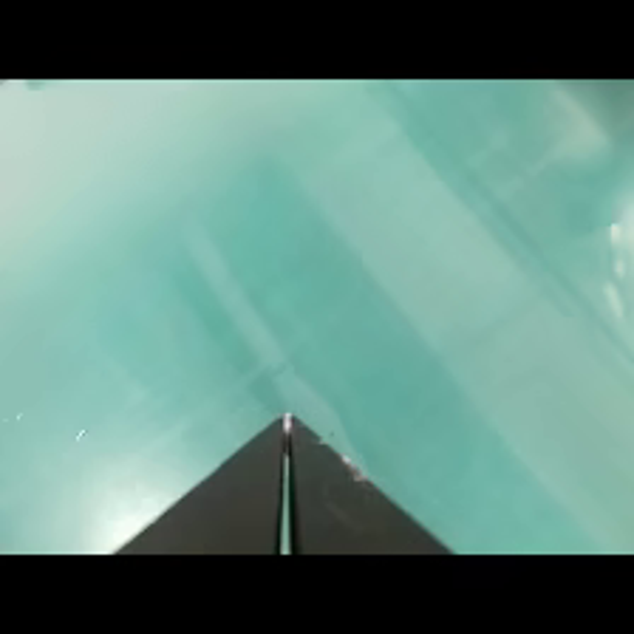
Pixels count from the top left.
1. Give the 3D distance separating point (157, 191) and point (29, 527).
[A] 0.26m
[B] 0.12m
A
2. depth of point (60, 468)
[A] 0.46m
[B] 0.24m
A
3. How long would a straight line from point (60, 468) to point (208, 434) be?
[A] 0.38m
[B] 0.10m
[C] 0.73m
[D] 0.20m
B
